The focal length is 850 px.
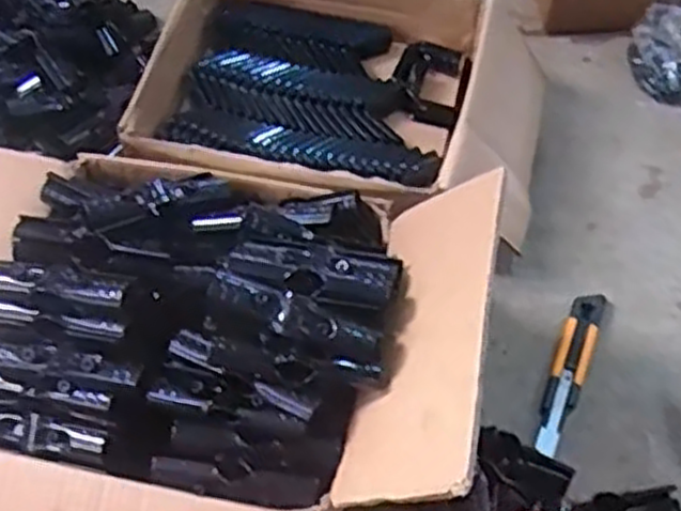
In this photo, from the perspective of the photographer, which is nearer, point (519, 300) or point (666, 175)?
point (519, 300)

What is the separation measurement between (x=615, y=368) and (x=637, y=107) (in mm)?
342

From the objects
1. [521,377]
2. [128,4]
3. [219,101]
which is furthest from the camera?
[128,4]

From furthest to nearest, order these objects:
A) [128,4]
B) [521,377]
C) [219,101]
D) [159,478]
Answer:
[128,4], [219,101], [521,377], [159,478]

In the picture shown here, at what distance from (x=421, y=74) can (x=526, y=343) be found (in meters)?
0.326

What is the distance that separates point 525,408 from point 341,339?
26.5cm

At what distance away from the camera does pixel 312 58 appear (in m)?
0.997

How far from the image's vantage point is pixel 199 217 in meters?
0.760

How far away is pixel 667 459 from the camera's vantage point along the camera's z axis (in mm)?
785

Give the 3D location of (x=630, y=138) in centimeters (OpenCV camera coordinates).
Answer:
(33.6, -13.6, 98.3)

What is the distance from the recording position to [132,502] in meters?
0.654

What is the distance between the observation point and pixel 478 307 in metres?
0.602

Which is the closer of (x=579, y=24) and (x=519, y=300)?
(x=519, y=300)

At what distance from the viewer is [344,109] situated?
0.930 meters

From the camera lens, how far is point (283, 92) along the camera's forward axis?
0.935 m

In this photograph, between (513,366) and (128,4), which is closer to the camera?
(513,366)

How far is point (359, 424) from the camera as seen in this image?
25.47 inches

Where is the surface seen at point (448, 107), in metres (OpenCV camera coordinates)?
(0.120, -0.165, 0.944)

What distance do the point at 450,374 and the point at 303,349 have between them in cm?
11.5

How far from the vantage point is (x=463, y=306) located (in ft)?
1.992

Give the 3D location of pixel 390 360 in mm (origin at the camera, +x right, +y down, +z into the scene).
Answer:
(39, 81, 651)

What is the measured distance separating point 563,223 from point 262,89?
1.190ft

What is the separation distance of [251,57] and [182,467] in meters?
0.501
